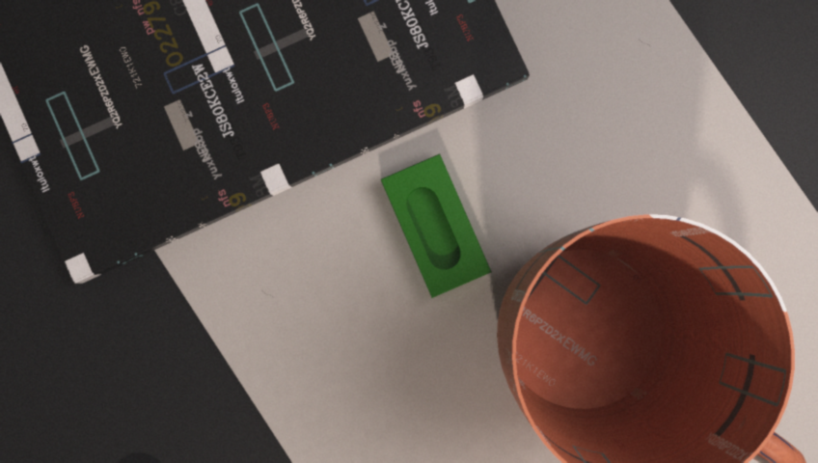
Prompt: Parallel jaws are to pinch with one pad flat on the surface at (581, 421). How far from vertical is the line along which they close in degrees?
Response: 82

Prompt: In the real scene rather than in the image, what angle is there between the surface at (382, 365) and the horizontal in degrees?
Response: 0

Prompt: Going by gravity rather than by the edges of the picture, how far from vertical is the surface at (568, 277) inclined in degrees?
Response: 90

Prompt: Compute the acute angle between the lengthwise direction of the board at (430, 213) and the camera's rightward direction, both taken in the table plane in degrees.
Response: 67

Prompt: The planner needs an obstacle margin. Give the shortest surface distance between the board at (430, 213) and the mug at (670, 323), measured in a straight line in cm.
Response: 1.1

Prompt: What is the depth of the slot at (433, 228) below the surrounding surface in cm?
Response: 0.7

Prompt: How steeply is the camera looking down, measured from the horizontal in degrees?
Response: 87

